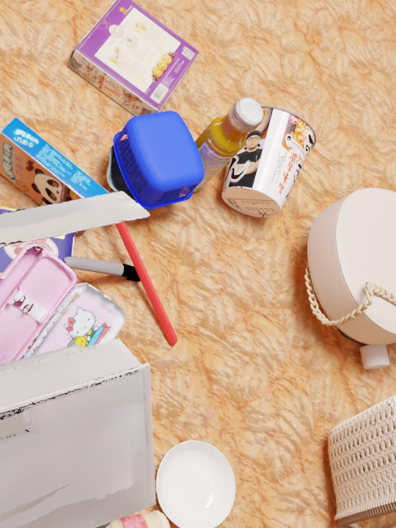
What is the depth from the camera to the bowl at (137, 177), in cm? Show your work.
Edge pixels: (111, 146), (176, 202)
Real size parallel to the image plane ≈ 11.6 cm
Apparent size = sqrt((176 - 111)^2 + (202 - 146)^2) = 86 px
Focal length ≈ 670 px
Depth = focal length * real size / apparent size = 670 * 11.6 / 86 = 90.4 cm
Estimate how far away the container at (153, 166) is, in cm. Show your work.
Edge pixels: (157, 112), (157, 208)
Real size parallel to the image plane ≈ 12.3 cm
Apparent size = 208 - 112 = 96 px
Depth = focal length * real size / apparent size = 670 * 12.3 / 96 = 85.8 cm
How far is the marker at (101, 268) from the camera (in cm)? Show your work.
Edge pixels: (64, 259), (137, 274)
Real size parallel to the image plane ≈ 9.4 cm
Apparent size = sqrt((137 - 64)^2 + (274 - 259)^2) = 75 px
Depth = focal length * real size / apparent size = 670 * 9.4 / 75 = 84.0 cm
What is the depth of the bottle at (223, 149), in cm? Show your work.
Edge pixels: (263, 110), (194, 189)
Real size parallel to the image plane ≈ 13.9 cm
Apparent size = sqrt((263 - 194)^2 + (189 - 110)^2) = 105 px
Depth = focal length * real size / apparent size = 670 * 13.9 / 105 = 88.7 cm
